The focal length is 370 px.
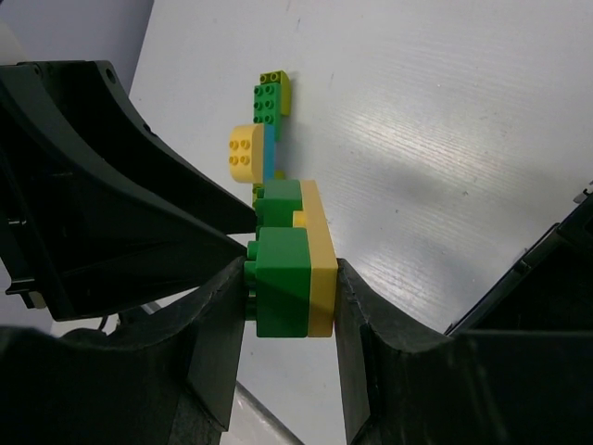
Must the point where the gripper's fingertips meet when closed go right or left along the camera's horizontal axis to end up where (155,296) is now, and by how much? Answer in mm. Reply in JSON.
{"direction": "left", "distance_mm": 63}

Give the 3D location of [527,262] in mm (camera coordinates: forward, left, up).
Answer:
(226, -141, -26)

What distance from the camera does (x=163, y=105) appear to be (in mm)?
552

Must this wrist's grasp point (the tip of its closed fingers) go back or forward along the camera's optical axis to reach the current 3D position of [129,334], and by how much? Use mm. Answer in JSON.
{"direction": "back", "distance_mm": 77}

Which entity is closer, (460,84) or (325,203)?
(460,84)

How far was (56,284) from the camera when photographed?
0.14 m

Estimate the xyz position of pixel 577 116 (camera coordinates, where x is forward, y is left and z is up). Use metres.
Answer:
(0.278, -0.212, 0.081)

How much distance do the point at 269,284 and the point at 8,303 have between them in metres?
0.74

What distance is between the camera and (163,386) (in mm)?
61

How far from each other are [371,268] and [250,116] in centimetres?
24.2

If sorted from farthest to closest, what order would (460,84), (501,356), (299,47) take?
1. (299,47)
2. (460,84)
3. (501,356)

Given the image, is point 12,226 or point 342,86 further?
point 342,86

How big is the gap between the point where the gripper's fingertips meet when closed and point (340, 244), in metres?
0.24

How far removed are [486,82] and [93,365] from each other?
1.161 ft

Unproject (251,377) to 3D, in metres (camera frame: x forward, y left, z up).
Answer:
(0.452, 0.065, -0.196)

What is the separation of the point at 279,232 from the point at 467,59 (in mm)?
275

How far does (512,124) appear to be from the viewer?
302 mm

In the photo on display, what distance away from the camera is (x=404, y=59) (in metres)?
0.35

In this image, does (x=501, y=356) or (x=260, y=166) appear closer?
(x=501, y=356)

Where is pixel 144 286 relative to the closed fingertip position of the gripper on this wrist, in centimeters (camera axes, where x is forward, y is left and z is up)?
(1.6, 6.8, -1.2)

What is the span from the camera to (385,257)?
36.0cm

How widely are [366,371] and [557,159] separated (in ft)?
0.99

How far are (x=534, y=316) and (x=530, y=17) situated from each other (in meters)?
0.24

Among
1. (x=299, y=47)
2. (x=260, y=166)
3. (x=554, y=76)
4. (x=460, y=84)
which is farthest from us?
(x=299, y=47)

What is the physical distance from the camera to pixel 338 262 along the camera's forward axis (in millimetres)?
134

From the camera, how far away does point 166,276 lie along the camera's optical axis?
0.17 m

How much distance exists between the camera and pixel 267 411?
0.44 metres
